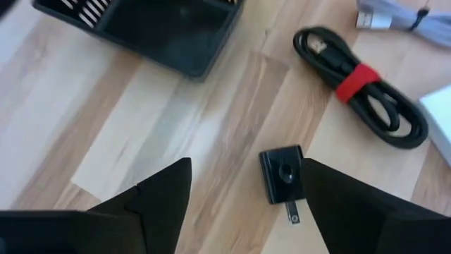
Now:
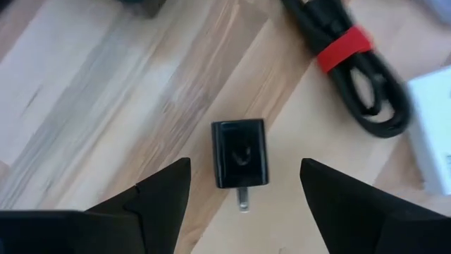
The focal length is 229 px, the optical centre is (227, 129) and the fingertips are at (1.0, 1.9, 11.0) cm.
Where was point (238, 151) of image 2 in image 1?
[283, 171]
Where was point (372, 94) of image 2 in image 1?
[388, 114]
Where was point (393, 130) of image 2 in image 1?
[416, 140]
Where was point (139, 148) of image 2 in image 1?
[202, 181]
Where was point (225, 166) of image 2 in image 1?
[274, 184]
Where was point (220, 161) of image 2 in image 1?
[270, 181]
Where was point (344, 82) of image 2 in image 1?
[362, 108]
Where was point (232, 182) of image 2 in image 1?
[282, 198]
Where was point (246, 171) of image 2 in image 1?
[291, 187]
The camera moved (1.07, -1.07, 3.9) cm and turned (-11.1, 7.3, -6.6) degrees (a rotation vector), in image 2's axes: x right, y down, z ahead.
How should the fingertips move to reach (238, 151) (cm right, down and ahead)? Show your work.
In image 1: (283, 171)
Lens distortion: small
Without the rotation = (283, 171) rotated by (11.1, -7.3, 6.6) degrees = (250, 130)
Shift in y = 130 − 151 = -21 px
Pixels from centre = 130 − 129 = 1 px
Depth = (focal length × move down − pixels from centre × move ahead) ÷ shift = (229 × (-1.07) − 1 × 3.9) ÷ (-21) = (-245.03 − 3.9) ÷ (-21) = -248.93 ÷ (-21) = 11.9 cm
Right of the camera = (x − centre x) × depth ÷ focal length = (238 − 227) × 11.9 ÷ 229 = 0.6 cm
Down from the camera = (y − centre y) × depth ÷ focal length = (151 − 129) × 11.9 ÷ 229 = 1.1 cm
Offset = (right, down, depth) − fingertips = (0.6, 1.1, 11.9) − (1.0, 1.9, 11.0) = (-0.4, -0.8, 0.9) cm
Would the fingertips close on that exact spot? maybe
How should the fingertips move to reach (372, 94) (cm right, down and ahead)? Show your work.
In image 1: (388, 114)
Lens distortion: small
Without the rotation = (388, 114) rotated by (11.1, -7.3, 6.6) degrees = (354, 88)
Shift in x = 354 − 372 = -18 px
Pixels from centre = 354 − 227 = 127 px
Depth = (focal length × move right − pixels from centre × move ahead) ÷ shift = (229 × 1.07 − 127 × 3.9) ÷ (-18) = (245.03 − 495.3) ÷ (-18) = -250.27 ÷ (-18) = 13.9 cm
Right of the camera = (x − centre x) × depth ÷ focal length = (372 − 227) × 13.9 ÷ 229 = 8.8 cm
Down from the camera = (y − centre y) × depth ÷ focal length = (94 − 129) × 13.9 ÷ 229 = -2.1 cm
Offset = (right, down, depth) − fingertips = (8.8, -2.1, 13.9) − (1.0, 1.9, 11.0) = (7.8, -4.0, 2.9) cm
Would the fingertips close on that exact spot? no
